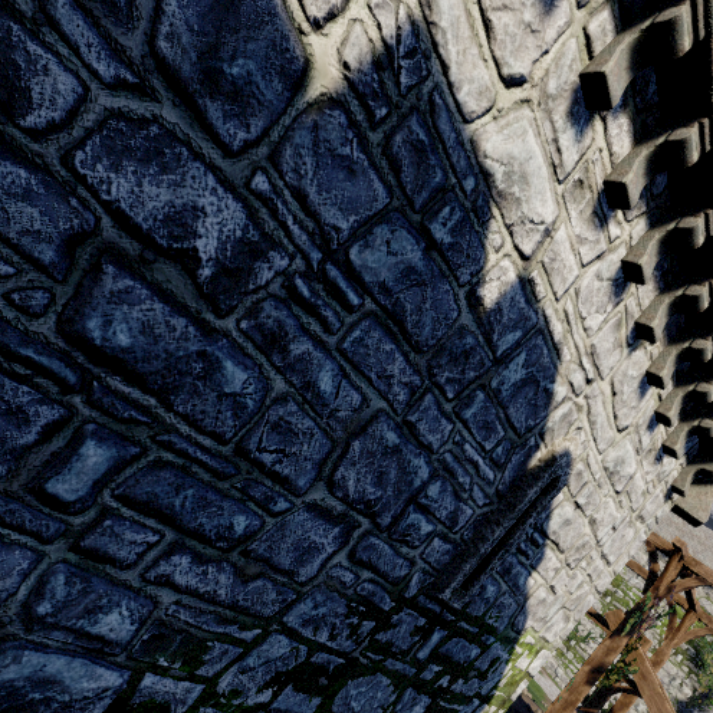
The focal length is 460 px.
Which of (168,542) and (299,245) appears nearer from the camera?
(299,245)

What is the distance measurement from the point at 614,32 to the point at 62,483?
16.4 ft

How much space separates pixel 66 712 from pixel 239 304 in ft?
10.5

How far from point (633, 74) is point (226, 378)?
153 inches

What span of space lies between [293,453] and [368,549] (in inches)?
62.0

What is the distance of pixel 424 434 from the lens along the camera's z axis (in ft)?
13.8

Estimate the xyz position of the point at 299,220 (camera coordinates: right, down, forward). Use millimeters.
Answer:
(-353, -834, 2778)

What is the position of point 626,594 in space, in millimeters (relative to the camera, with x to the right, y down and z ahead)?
(20352, 18006, 36467)

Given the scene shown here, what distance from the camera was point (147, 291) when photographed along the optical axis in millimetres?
2457

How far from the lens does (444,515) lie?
16.1 ft

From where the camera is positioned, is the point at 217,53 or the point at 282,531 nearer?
the point at 217,53

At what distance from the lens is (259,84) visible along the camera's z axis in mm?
2363

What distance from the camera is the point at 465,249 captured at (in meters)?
3.61

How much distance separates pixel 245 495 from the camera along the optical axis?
3.37 meters

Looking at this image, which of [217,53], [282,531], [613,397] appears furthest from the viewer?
[613,397]

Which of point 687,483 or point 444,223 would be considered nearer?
point 444,223

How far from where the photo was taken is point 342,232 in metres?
2.97

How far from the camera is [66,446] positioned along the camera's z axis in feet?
8.35

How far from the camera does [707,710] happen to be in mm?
30500

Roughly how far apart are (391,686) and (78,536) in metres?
4.65

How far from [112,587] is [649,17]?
5.63 meters

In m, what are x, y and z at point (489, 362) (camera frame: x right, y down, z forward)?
(1.22, 0.05, 4.32)

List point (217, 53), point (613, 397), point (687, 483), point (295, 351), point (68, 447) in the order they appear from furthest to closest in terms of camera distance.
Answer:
point (687, 483), point (613, 397), point (295, 351), point (68, 447), point (217, 53)
